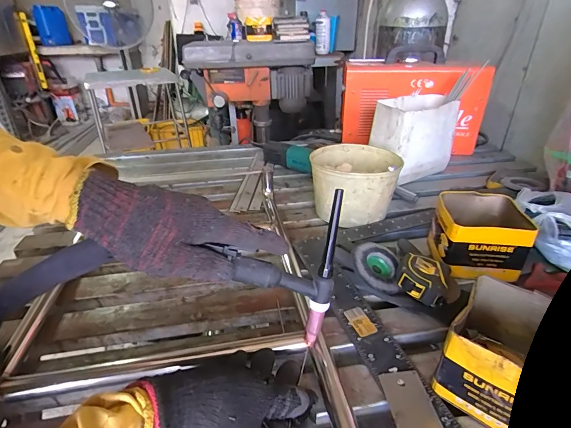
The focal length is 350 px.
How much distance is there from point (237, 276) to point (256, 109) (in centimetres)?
159.8

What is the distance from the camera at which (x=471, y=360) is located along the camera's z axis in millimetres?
319

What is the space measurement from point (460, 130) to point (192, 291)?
2.815ft

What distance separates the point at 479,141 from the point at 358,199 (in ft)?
2.18

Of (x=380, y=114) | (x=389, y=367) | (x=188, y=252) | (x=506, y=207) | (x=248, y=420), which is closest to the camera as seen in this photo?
(x=248, y=420)

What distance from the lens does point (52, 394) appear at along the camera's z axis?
363 millimetres

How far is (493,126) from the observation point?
1167 millimetres

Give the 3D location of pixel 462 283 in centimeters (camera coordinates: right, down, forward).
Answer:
(26.8, 10.5, 52.5)

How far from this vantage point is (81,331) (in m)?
0.45

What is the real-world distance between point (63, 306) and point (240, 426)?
1.207 ft

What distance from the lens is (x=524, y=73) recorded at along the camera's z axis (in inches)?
42.43

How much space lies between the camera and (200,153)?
3.456 ft

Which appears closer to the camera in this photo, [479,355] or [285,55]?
[479,355]

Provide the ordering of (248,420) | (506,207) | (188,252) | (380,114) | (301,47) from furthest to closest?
(301,47) → (380,114) → (506,207) → (188,252) → (248,420)

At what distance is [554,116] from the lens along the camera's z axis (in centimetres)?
102.1

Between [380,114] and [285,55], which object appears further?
[285,55]

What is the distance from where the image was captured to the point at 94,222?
281mm

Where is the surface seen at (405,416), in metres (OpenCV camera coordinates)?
(0.118, 0.200, 0.342)

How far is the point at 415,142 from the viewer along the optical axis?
75.7 cm

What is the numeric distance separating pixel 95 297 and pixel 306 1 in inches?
88.85

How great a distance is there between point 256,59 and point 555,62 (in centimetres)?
115.9

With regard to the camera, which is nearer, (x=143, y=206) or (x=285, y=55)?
(x=143, y=206)

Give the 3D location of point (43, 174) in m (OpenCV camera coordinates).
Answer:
(-0.196, -0.032, 0.281)
